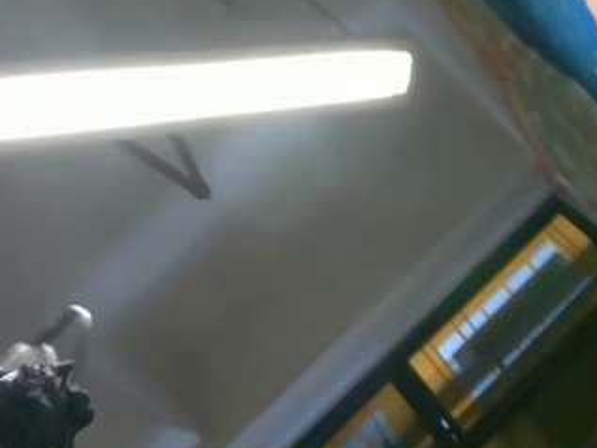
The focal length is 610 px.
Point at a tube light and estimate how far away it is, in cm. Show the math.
Location: (72, 102)
Edge pixels: (139, 66), (144, 124)
Size in pixels = sqrt((144 - 139)^2 + (124 - 66)^2) = 58 px
Real size ≈ 13.9 cm
Depth = focal length * real size / size in pixels = 610 * 13.9 / 58 = 146.2 cm
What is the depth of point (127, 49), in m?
1.834
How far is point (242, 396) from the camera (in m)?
2.952
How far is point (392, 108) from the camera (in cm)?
244.1
